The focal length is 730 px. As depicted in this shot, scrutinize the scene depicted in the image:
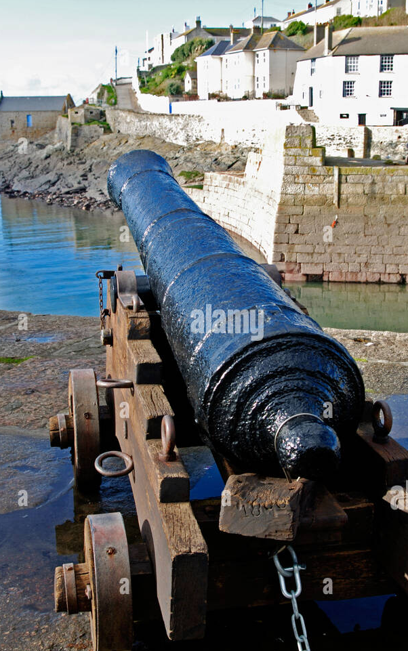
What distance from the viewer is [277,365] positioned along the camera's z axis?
2885 millimetres

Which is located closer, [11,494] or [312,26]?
[11,494]

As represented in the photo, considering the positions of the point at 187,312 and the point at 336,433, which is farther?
the point at 187,312

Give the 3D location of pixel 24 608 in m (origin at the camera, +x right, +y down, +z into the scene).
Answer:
(-0.83, 1.31, 3.38)

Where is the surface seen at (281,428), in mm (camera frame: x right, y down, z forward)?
(290, 385, 2721)

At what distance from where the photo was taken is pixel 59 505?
4.45 meters

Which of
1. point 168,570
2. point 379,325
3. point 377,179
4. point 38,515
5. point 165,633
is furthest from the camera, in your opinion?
point 377,179

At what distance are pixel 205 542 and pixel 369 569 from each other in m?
0.82

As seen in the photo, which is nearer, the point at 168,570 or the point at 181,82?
the point at 168,570

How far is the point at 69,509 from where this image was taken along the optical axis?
14.5ft

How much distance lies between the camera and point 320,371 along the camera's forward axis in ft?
9.60

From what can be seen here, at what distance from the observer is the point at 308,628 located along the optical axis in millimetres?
3336

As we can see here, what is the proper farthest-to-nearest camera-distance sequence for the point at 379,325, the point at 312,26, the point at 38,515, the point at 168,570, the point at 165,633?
the point at 312,26, the point at 379,325, the point at 38,515, the point at 165,633, the point at 168,570

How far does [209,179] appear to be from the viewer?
95.2 feet

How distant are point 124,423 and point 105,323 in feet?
5.15

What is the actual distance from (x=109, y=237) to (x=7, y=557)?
27309 mm

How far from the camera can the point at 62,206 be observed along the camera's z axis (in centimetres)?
4498

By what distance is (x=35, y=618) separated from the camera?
10.8 feet

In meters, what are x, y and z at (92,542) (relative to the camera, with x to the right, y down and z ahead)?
(-0.45, 0.87, 2.94)

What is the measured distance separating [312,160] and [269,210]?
182cm

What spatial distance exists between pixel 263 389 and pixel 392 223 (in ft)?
51.9

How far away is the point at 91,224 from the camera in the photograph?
3607 centimetres

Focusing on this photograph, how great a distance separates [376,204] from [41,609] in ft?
52.2
